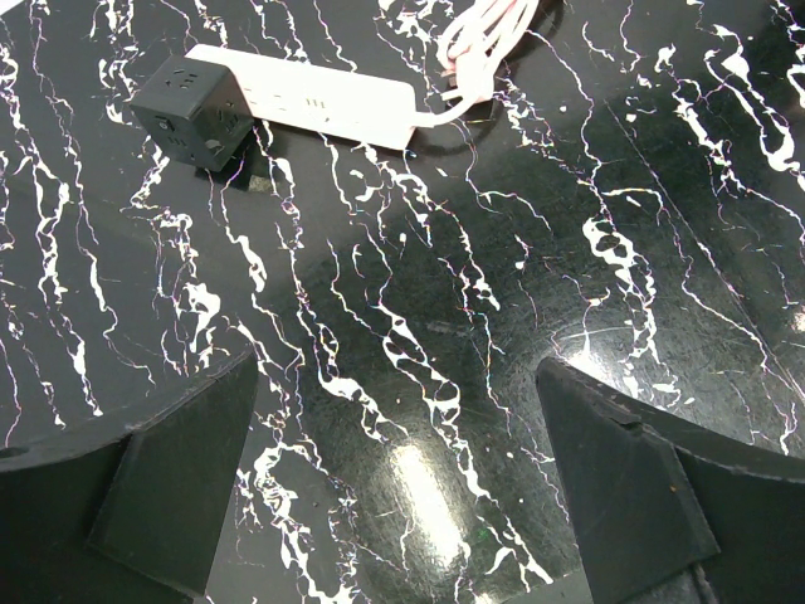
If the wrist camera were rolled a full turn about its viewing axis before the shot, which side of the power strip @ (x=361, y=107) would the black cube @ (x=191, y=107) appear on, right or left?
Left.

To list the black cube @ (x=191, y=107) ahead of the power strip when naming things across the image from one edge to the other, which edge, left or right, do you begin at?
Left.

